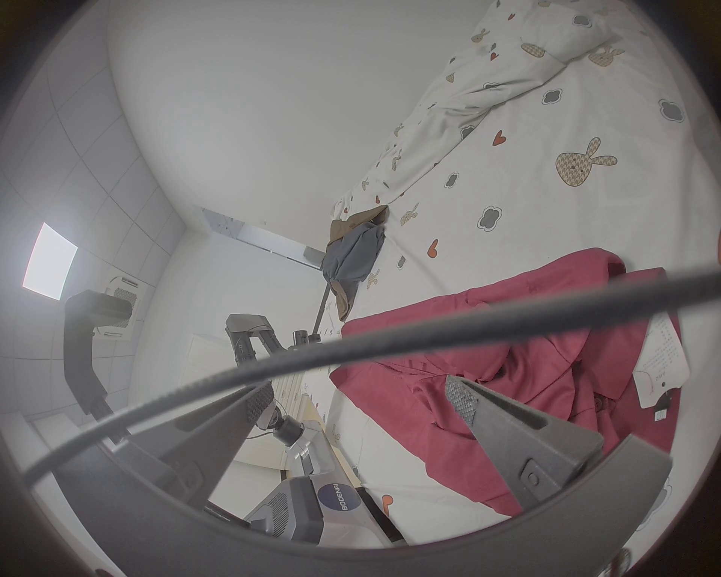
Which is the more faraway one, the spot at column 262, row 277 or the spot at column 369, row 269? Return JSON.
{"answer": "spot at column 262, row 277"}
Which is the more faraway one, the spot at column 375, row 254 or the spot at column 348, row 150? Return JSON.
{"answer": "spot at column 348, row 150"}
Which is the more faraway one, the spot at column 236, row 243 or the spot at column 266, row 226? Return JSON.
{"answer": "spot at column 236, row 243"}
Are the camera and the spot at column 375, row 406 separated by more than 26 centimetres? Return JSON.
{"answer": true}
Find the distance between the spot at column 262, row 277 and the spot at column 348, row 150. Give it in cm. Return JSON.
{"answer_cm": 255.8}
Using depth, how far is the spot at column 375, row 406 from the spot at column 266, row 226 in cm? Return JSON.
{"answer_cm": 237.8}
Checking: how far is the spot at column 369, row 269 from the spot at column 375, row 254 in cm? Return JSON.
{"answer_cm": 6.0}
